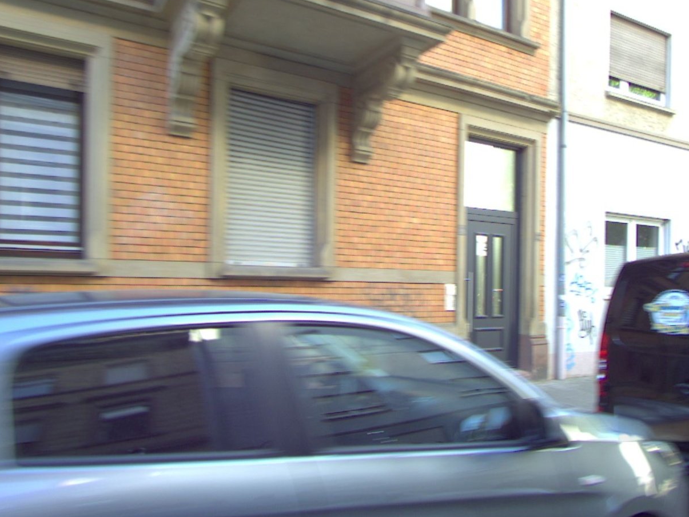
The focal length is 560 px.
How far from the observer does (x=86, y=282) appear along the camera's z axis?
210 inches

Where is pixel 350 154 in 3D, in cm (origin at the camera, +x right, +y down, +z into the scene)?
(8, -119, 678)

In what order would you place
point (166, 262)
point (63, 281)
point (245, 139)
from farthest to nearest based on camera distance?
point (245, 139), point (166, 262), point (63, 281)

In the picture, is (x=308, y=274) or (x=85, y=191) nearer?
(x=85, y=191)

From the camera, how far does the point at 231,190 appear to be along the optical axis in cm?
625

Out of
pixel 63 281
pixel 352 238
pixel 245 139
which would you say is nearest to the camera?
pixel 63 281

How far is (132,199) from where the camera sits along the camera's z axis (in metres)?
5.57

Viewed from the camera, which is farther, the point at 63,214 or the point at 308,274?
the point at 308,274

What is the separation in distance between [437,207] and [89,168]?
417 centimetres

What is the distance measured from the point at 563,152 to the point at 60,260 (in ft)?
23.6

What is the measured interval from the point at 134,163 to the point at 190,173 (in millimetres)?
553

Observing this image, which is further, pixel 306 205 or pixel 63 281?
pixel 306 205

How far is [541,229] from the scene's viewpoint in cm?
851

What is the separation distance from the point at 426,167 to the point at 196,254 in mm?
3239

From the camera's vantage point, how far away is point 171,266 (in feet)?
18.8

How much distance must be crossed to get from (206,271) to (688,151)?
30.7ft

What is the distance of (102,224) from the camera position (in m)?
5.38

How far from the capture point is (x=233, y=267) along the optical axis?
5.95 m

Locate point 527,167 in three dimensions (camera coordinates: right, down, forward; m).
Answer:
(2.70, -1.28, 8.33)

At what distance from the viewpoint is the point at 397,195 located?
23.5 ft

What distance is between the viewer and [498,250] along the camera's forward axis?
8292 mm

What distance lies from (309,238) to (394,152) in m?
1.54

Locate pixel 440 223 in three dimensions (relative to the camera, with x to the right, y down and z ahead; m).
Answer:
(1.27, -0.45, 7.49)
